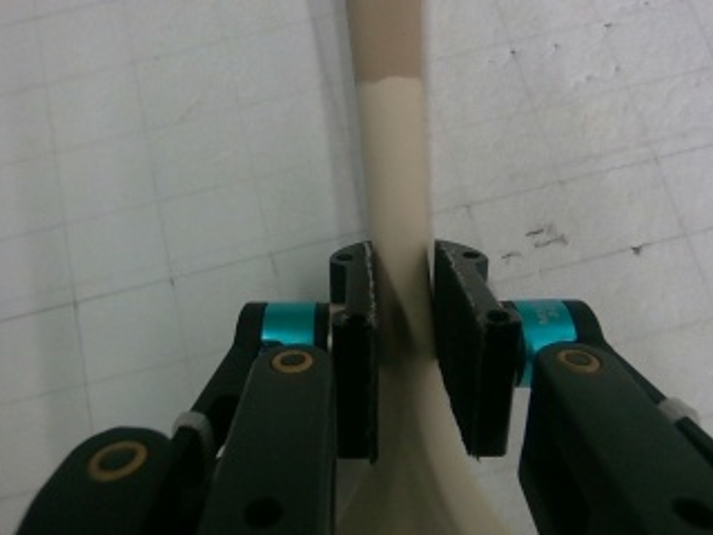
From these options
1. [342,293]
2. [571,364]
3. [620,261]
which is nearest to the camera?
[571,364]

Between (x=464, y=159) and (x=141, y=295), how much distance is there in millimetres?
84

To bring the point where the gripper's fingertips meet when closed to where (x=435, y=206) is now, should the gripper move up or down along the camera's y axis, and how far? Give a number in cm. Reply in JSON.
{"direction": "up", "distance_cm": 2.0}

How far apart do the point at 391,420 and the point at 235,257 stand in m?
0.05

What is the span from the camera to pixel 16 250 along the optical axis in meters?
0.12

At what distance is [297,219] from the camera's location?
116mm

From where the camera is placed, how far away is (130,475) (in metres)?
0.05

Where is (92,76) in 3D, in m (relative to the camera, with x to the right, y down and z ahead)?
(-0.069, -0.050, 0.125)

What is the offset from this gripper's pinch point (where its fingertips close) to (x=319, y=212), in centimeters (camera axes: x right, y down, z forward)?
(-1.7, -1.9, 0.4)

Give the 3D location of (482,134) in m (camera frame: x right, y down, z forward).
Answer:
(0.031, -0.033, 0.119)

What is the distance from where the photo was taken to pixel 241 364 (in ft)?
0.25

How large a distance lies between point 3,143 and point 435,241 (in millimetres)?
113

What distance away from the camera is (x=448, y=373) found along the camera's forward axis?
88 millimetres

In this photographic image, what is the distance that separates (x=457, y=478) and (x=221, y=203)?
0.08m

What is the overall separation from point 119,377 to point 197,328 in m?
0.02

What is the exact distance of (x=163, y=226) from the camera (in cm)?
11.7

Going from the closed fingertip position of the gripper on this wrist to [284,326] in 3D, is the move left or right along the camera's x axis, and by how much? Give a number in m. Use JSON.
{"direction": "left", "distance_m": 0.020}

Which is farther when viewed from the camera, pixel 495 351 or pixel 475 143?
pixel 475 143

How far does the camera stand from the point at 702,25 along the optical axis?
0.403 ft

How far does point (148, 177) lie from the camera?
0.12 meters

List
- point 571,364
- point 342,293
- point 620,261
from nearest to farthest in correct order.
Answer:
point 571,364 → point 342,293 → point 620,261

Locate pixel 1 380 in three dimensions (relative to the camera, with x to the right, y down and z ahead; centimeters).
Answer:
(-8.3, 2.6, 11.1)

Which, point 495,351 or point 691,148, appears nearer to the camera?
point 495,351

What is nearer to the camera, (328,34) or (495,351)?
(495,351)

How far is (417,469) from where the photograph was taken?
0.09 metres

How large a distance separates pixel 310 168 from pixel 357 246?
1.28 inches

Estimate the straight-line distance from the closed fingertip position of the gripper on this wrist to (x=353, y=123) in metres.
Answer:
0.04
